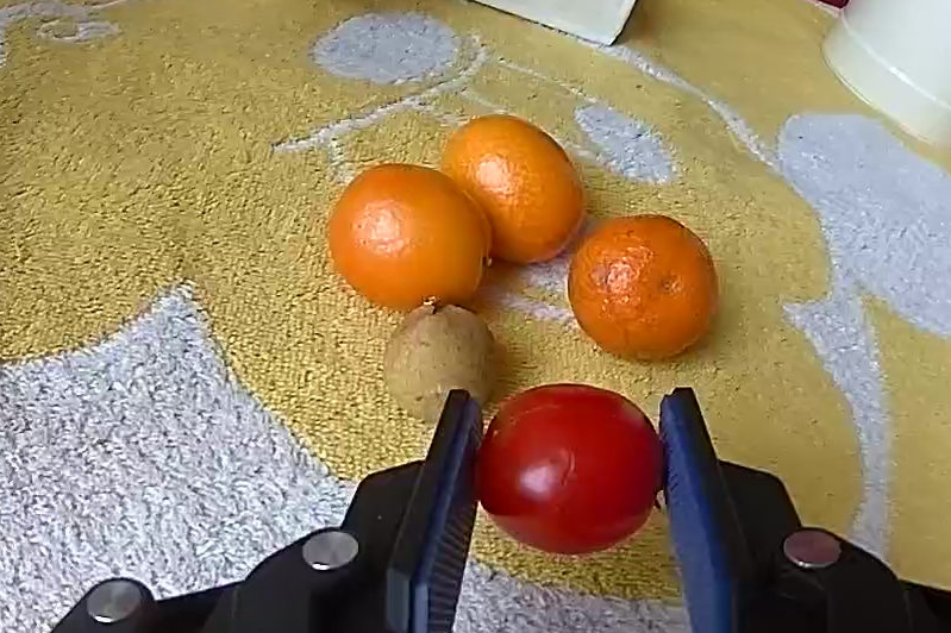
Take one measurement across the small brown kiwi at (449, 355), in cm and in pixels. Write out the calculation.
Physical size ≈ 2.7 cm
Edge pixels: (384, 380), (493, 340)
Size in pixels = sqrt((493 - 384)^2 + (380 - 340)^2) = 116 px
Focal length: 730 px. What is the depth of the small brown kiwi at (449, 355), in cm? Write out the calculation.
Depth = focal length * physical size / size in pixels = 730 * 2.7 / 116 = 17.0 cm
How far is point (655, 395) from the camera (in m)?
0.199
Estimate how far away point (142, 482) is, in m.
0.131
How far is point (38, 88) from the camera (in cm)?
19.0
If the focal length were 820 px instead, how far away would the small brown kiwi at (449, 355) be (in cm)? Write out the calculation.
Depth = focal length * physical size / size in pixels = 820 * 2.7 / 116 = 19.1 cm
